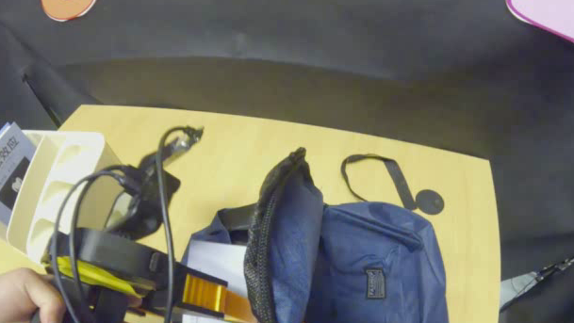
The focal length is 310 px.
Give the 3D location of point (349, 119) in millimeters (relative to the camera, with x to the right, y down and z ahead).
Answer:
(124, -101, 616)

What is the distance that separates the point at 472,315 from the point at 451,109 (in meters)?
0.393

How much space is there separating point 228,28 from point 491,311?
0.697 m

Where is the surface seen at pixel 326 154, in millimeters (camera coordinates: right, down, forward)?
(78, -17, 613)

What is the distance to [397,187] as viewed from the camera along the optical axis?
544 millimetres

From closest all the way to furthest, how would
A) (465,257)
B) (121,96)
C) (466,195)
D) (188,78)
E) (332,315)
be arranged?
(332,315) < (465,257) < (466,195) < (188,78) < (121,96)

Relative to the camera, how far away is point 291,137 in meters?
0.656

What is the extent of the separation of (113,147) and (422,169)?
713mm

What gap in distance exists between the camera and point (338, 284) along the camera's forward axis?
397 millimetres

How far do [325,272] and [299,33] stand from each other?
16.66 inches

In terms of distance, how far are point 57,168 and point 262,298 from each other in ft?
1.519

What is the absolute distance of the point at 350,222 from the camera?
460 millimetres

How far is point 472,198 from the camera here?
517mm

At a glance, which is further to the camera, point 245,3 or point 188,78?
point 188,78

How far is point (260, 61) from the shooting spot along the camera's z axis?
1.792 feet

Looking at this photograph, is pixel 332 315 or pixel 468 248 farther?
pixel 468 248

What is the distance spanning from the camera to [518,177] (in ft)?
1.722

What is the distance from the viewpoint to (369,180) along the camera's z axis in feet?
1.839

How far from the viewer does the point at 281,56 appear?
525mm

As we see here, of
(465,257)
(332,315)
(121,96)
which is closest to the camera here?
(332,315)

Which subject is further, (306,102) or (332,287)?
(306,102)

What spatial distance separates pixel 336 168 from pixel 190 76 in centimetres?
38.0

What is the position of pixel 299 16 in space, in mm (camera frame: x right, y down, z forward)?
(19, -265, 447)
